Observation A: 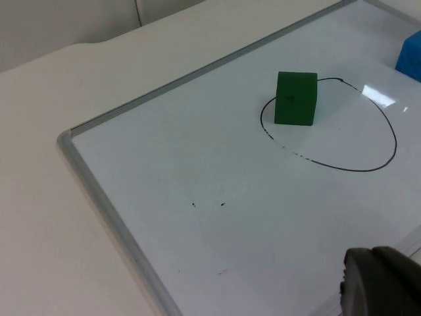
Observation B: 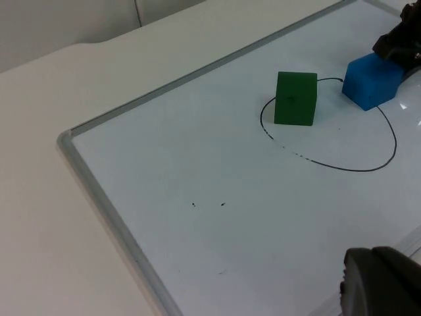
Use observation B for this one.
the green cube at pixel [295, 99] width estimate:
5.1 cm
